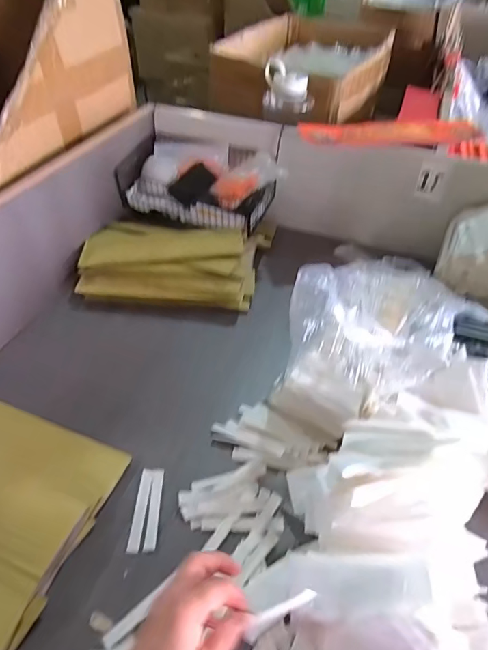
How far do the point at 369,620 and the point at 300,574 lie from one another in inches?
2.48

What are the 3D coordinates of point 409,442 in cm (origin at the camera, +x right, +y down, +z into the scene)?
(16.1, 11.4, 42.9)

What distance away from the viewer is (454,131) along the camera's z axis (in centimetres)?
79.0

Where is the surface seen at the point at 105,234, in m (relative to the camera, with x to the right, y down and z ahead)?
(-0.251, -0.164, 0.801)

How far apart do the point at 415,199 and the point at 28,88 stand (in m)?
0.655

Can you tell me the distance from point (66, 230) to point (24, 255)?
96 mm

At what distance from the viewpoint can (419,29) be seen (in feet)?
3.932

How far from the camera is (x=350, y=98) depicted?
95.0 centimetres

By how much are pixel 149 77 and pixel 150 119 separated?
1.709 metres

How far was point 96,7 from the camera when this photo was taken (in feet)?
2.444

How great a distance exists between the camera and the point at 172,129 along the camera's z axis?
2.920ft

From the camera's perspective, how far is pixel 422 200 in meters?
0.798

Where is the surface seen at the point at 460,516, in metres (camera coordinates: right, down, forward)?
(0.220, 0.195, 0.449)

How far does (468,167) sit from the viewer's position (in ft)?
2.449

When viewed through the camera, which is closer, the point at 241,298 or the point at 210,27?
the point at 241,298

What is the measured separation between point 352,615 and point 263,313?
18.81 inches

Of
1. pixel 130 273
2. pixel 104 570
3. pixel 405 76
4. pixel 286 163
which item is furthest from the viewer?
pixel 405 76

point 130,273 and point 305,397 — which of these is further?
point 130,273

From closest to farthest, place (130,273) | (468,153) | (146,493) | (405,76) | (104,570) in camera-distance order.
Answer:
(104,570)
(146,493)
(130,273)
(468,153)
(405,76)

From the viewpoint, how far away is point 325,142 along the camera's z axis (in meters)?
0.780

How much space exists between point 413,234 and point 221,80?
1.862 feet

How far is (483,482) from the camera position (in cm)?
46.5
